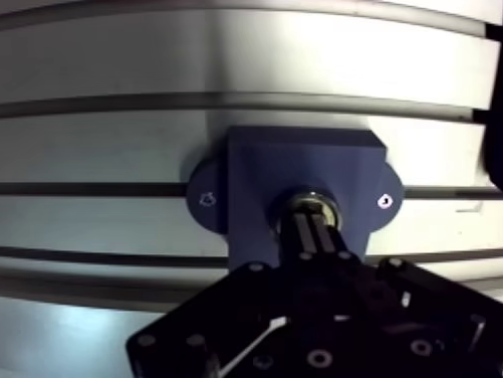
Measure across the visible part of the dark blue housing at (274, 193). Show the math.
Real size ≈ 11.5 cm
Endpoints: (187, 203), (399, 180)
Size in pixels = √((399 - 187)² + (203 - 180)²) = 213 px
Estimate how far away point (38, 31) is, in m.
0.165
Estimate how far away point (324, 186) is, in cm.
18.1
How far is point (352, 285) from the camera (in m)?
0.115
